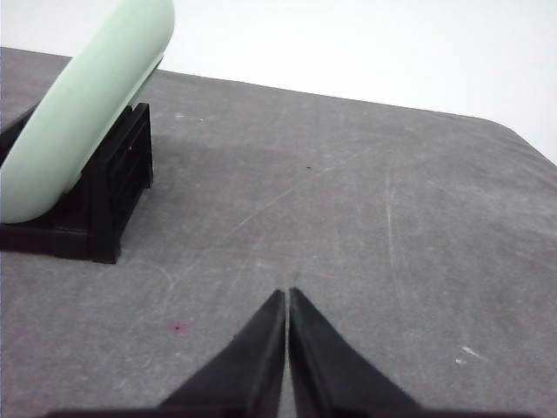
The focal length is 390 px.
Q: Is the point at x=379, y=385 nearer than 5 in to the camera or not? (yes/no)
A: Yes.
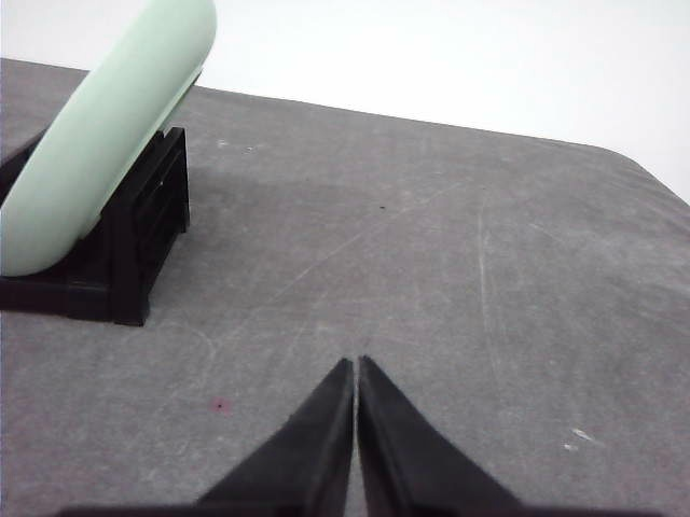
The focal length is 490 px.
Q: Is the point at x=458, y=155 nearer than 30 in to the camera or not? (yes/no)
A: Yes.
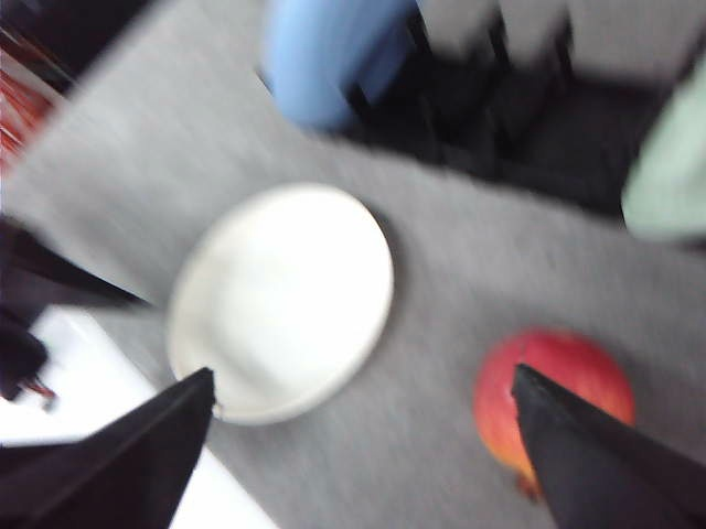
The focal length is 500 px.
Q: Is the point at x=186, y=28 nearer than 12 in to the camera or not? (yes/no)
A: No.
